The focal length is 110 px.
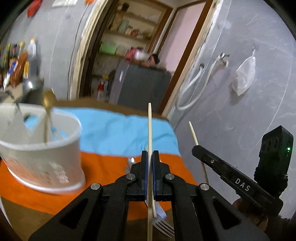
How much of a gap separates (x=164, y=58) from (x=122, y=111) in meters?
1.34

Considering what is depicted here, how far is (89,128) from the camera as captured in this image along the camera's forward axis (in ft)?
0.90

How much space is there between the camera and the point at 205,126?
70.3 cm

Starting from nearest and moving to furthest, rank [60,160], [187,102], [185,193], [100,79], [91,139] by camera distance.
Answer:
[185,193], [60,160], [91,139], [187,102], [100,79]

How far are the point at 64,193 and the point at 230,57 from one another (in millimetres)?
959

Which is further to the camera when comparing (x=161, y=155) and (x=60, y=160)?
(x=161, y=155)

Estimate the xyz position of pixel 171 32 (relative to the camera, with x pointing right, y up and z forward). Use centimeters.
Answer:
(33.5, 135.2, 122.7)

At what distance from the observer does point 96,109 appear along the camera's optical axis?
0.33 meters

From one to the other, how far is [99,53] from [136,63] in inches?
34.50

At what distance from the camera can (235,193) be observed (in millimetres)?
407

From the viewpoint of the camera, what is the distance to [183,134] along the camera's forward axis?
0.89m

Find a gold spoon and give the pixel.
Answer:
(47, 103)

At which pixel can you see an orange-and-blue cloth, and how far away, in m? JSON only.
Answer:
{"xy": [114, 133], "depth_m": 0.304}

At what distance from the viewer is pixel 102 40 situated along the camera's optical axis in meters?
1.30

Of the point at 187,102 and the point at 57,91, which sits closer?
the point at 57,91

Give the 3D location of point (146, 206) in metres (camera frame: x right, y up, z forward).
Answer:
(-0.003, -0.156, 0.178)

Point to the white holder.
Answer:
[42,154]

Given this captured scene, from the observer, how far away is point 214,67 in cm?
63.7

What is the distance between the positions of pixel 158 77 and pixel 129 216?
114.1 centimetres

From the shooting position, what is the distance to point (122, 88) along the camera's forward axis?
1.01 meters
